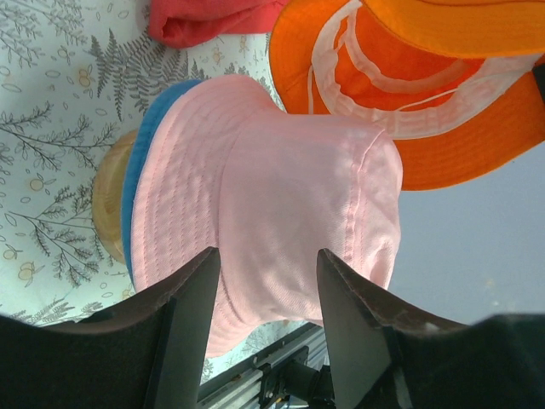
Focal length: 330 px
If you cut the photo vertically between the orange hat located at 441,72 and the pink hat located at 244,178, would the pink hat located at 244,178 be on the right-hand piece?
no

Would it be correct to say the orange hat located at 441,72 sits farther from the lens than the pink hat located at 244,178?
yes

Wedging a spacer between the pink hat located at 244,178 and the orange hat located at 441,72, should it be placed just right or left of the pink hat located at 244,178 in the image?
right

First claim: the orange hat located at 441,72 is nearer the camera than the pink hat located at 244,178. Second claim: the pink hat located at 244,178 is nearer the camera than the orange hat located at 441,72. Which is true, the second claim or the first claim?
the second claim

